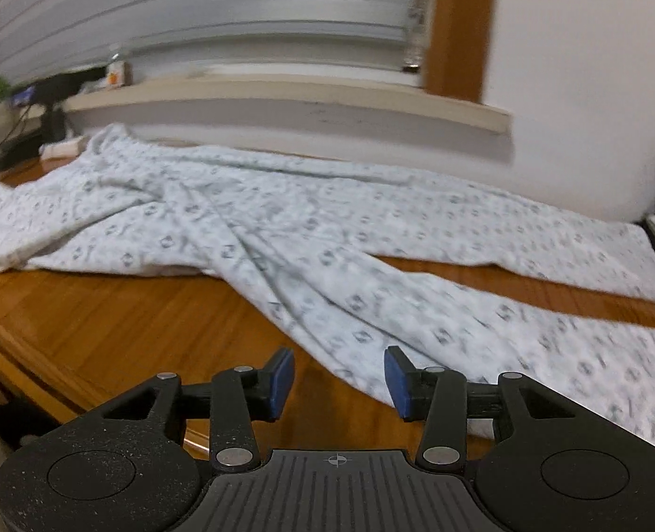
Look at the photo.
(1) How far from the camera would you say the table at (120, 323) is?
[A] 196 mm
[B] 125 mm
Solution: A
(2) Estimate how far from the lens point (411, 315) is.
[A] 42 mm
[B] 421 mm
[C] 91 mm
[D] 195 mm
Solution: D
(3) Report the depth value at point (277, 152).
[A] 470 mm
[B] 980 mm
[C] 2044 mm
Solution: A
